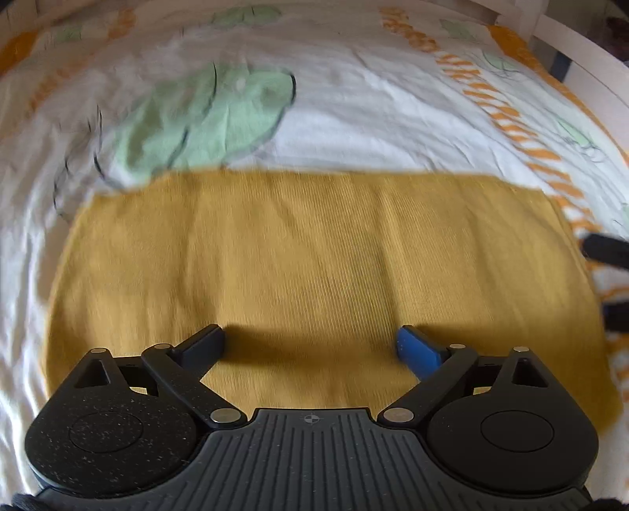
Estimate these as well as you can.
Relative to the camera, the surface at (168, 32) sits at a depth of 47.7 cm.
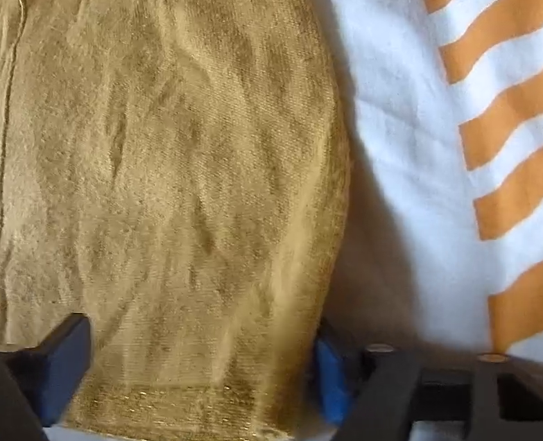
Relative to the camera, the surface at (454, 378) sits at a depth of 9.0 cm.
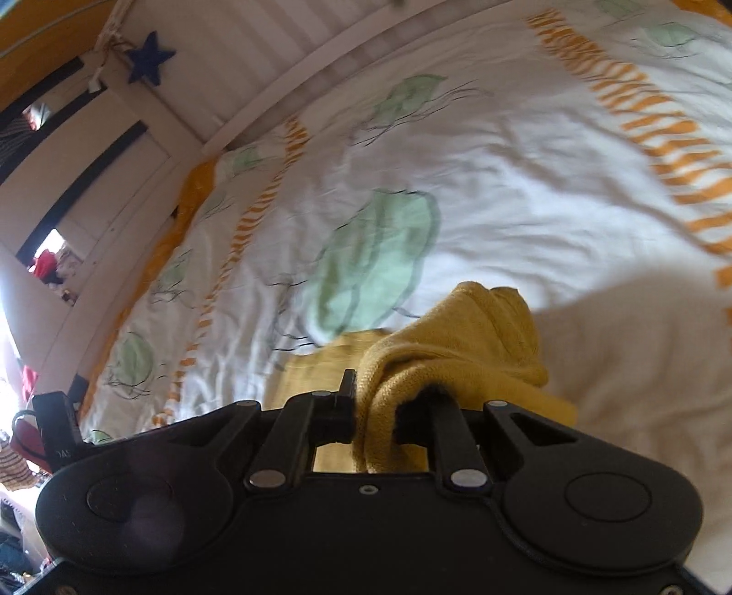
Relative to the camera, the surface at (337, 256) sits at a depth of 48.2 cm.
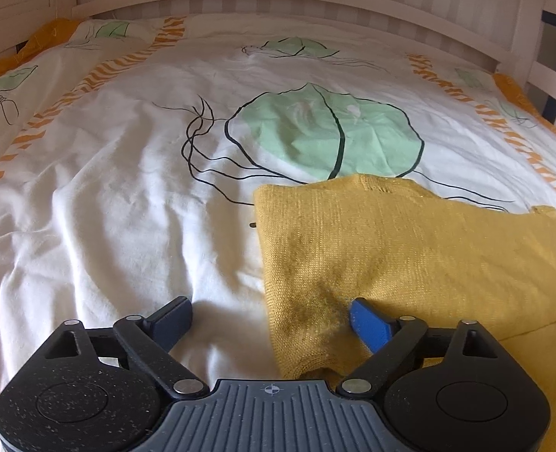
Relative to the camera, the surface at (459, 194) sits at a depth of 22.4 cm.
